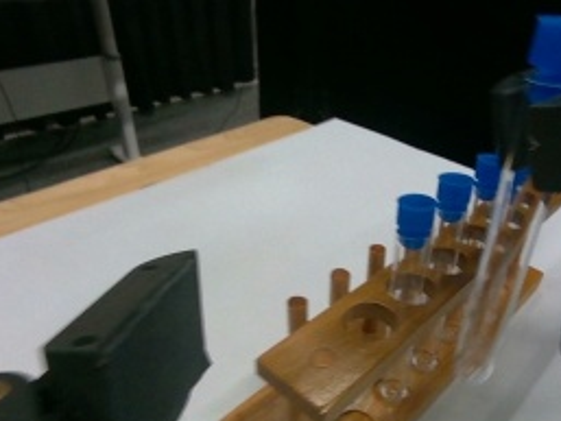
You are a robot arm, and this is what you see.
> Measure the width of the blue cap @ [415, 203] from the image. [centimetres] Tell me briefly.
It's about 1.4 centimeters across.
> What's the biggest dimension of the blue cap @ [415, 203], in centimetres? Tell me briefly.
I'd put the blue cap @ [415, 203] at 2.2 centimeters.
